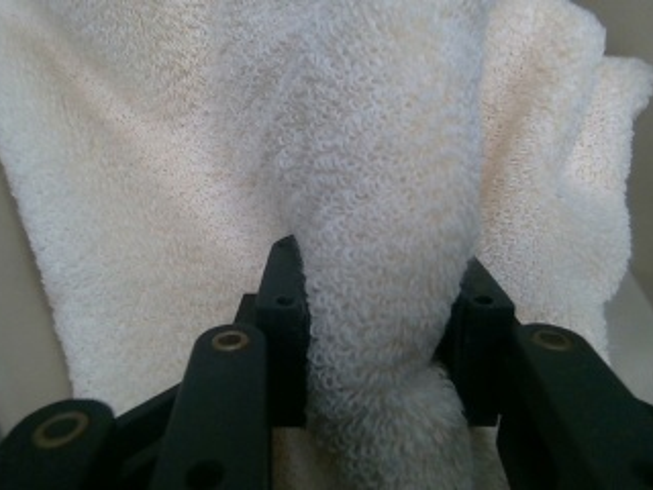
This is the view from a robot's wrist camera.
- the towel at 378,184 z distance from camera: 8.0 centimeters
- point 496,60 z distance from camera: 12.1 centimeters
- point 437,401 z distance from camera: 7.8 centimeters
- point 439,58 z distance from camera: 8.2 centimeters
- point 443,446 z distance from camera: 7.6 centimeters
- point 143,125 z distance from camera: 11.4 centimeters
